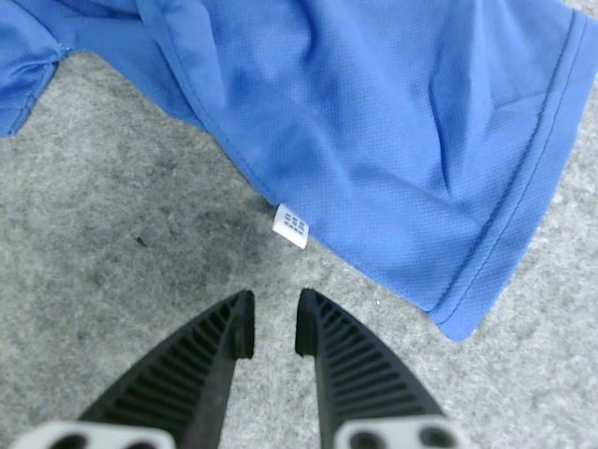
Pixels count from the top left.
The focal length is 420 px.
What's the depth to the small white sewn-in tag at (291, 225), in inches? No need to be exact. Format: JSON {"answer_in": 7}
